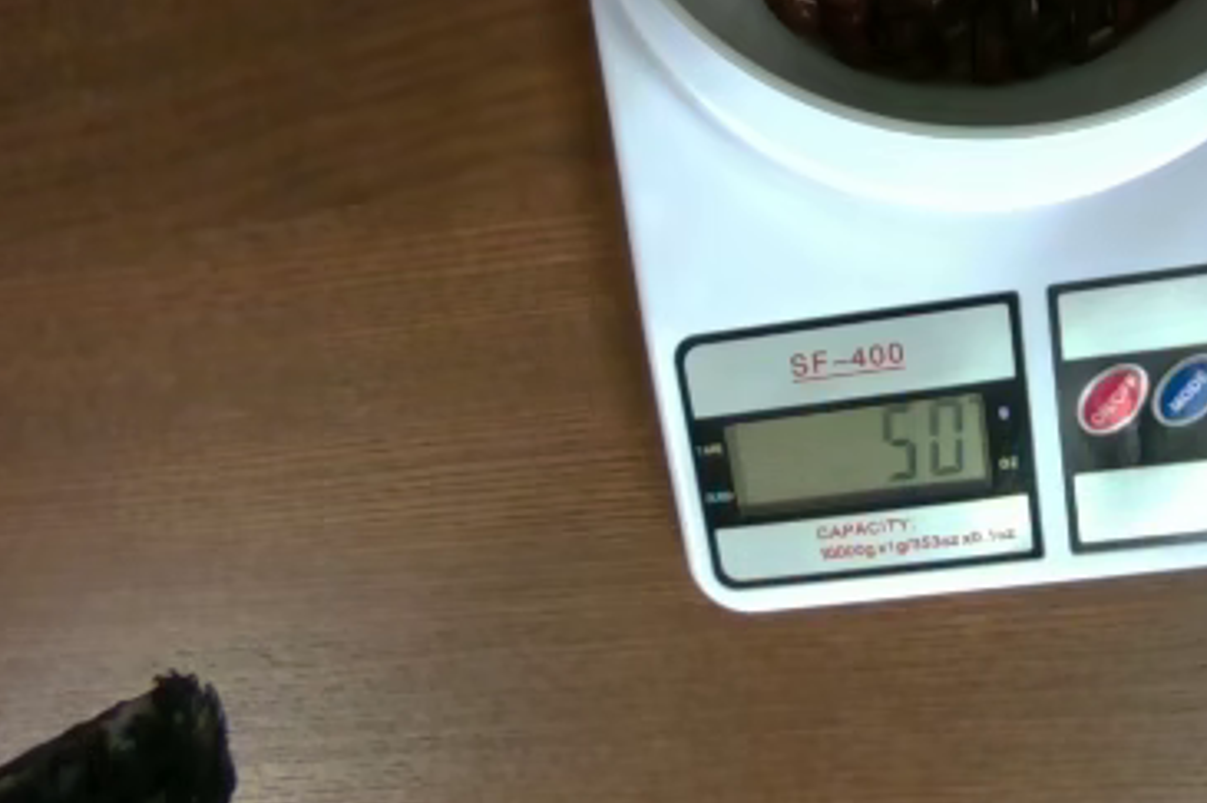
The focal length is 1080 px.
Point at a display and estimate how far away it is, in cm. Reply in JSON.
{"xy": [868, 454], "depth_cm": 21.9}
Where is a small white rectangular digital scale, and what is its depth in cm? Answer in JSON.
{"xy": [1096, 388], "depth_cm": 21.0}
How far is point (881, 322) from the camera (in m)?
0.211
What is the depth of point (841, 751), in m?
0.248
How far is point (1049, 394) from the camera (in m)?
0.211
